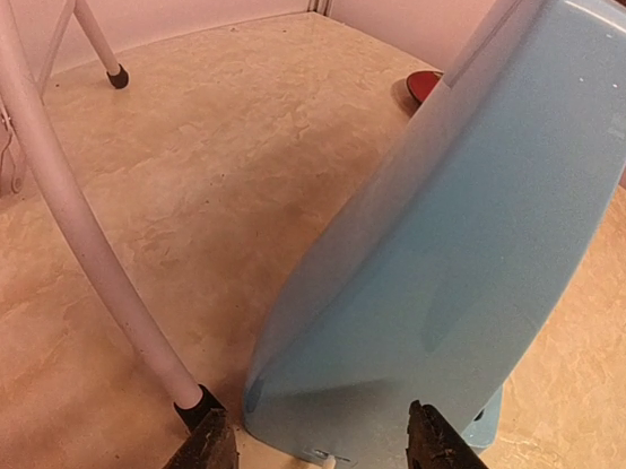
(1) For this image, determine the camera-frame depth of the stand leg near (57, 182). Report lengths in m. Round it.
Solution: Approximately 0.11 m.
